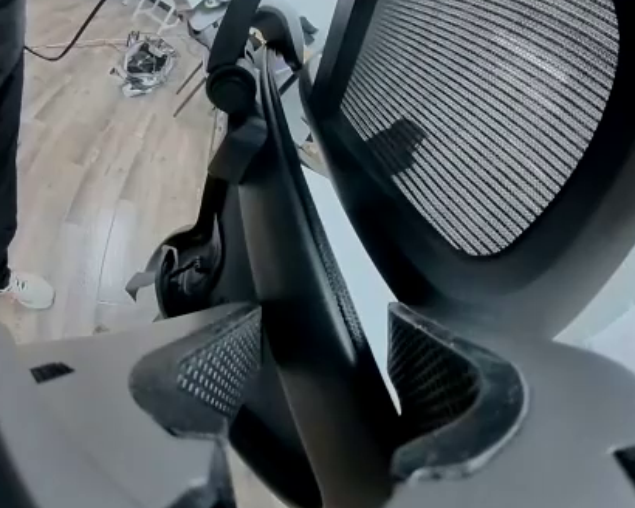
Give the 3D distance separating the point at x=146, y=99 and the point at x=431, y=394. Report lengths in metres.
1.738 m.
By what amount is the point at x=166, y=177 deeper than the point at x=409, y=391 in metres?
0.925 m.
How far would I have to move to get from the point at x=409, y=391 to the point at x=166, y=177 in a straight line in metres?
1.295 m.
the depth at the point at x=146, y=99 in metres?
1.043 m.
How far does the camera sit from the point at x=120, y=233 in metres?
0.803 m.
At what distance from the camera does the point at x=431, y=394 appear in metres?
0.086 m.
